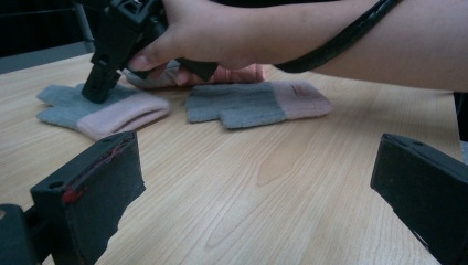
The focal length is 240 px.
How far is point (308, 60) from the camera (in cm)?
21.7
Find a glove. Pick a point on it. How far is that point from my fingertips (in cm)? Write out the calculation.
Where the fingertips would meet: at (254, 148), depth: about 11.4 cm
Glove: at (131, 107), depth: about 24.8 cm
Ahead = object depth - fingertip depth = 24.8 - 11.4 = 13.4 cm
Right of the fingertips: about -11.6 cm
Down from the fingertips: about -3.4 cm
Total distance = sqrt(ahead^2 + right^2 + down^2) = sqrt(13.4^2 + (-11.6)^2 + (-3.4)^2) = 18.0 cm
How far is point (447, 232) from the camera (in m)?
0.065
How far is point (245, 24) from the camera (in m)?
0.212
